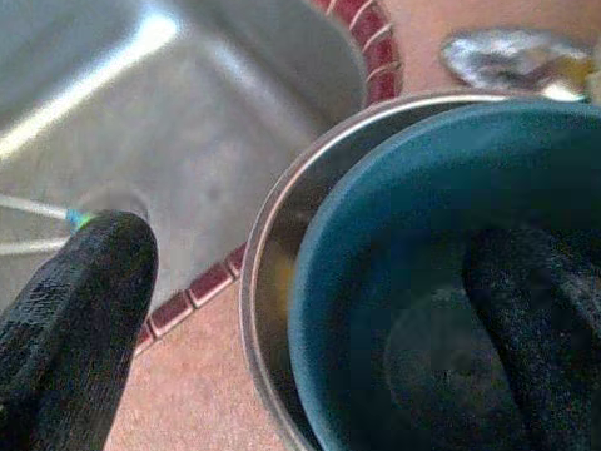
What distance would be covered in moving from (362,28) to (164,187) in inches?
9.01

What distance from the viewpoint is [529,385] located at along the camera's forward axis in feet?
0.260

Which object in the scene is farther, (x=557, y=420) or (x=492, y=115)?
(x=492, y=115)

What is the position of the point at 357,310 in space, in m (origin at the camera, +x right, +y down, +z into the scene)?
(0.014, 0.021, 0.126)

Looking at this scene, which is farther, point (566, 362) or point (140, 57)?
point (140, 57)

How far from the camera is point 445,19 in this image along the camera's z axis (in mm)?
226

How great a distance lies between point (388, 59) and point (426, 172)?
129mm

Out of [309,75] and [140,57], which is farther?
[140,57]

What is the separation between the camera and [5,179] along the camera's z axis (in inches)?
17.05

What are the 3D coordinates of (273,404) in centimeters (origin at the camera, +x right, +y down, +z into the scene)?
(-0.8, 5.3, 15.1)

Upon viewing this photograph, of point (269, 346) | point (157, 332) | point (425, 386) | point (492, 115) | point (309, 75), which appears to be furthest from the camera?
point (309, 75)

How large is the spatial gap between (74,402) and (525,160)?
0.096 metres

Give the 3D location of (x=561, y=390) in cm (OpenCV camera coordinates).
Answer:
(3.6, 2.3, 7.2)

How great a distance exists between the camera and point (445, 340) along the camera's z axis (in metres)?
0.139

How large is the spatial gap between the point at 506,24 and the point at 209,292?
16.9 cm

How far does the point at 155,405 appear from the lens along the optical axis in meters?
0.181

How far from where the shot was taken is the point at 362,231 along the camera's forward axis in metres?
0.117

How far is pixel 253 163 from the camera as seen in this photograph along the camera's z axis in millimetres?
397

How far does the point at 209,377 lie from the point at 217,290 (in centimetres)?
3.2

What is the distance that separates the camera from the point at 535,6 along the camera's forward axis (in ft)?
0.718

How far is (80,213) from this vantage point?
413 mm

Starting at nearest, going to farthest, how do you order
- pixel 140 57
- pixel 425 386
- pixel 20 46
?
pixel 425 386 < pixel 20 46 < pixel 140 57

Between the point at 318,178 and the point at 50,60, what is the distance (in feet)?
1.123
